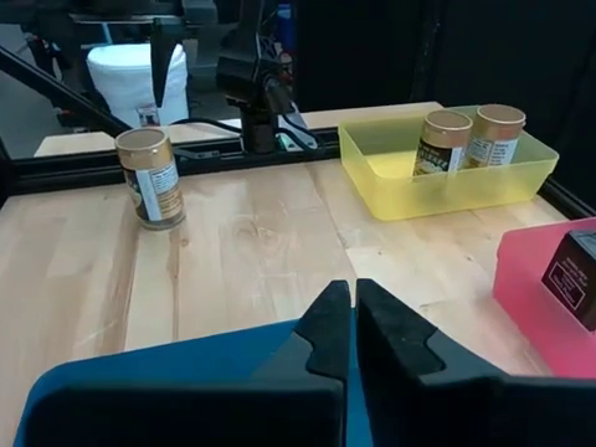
The point at (137, 217) vs the point at (40, 318), which is nearer the lens? Reply in plain English.
=> That's the point at (40, 318).
Camera-wise, the point at (229, 363) or the point at (30, 73), which is closer? Reply in plain English.
=> The point at (229, 363) is nearer the lens.
From where the camera stands, is the point at (317, 359) or the point at (221, 214) closer? Reply in plain English.
=> That's the point at (317, 359).
i need the depth for the point at (477, 255)
In cm, please. Reply in plain English.
=> 45.9 centimetres or so.
Compute the norm of the vector from the point at (30, 73) to the point at (229, 363). In cm, please. Reply in plain English.
=> That's roughly 42.8 centimetres.
